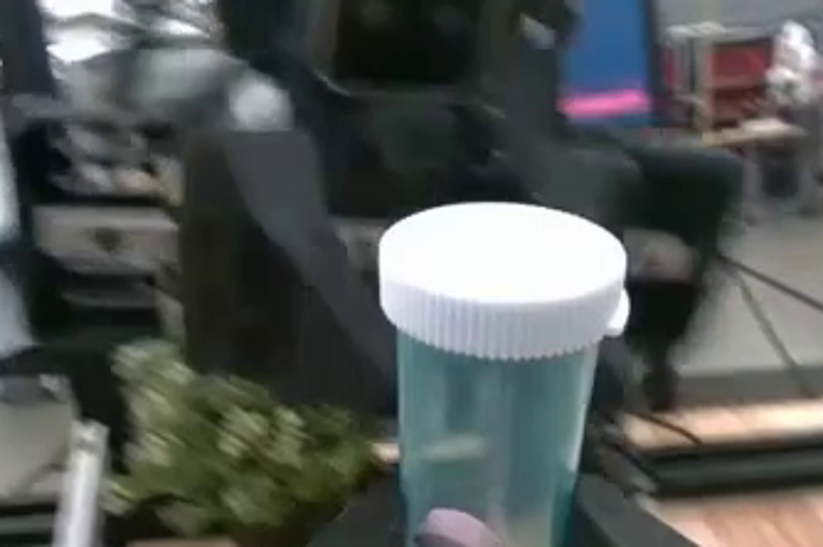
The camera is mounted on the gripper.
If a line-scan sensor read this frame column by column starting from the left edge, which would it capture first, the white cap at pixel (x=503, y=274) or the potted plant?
The potted plant

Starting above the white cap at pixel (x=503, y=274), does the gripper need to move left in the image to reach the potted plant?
Yes

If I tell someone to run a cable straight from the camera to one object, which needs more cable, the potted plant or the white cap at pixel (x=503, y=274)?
The potted plant

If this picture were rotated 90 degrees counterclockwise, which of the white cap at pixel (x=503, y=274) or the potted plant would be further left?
The white cap

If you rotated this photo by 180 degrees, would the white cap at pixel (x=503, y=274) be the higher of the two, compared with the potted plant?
No

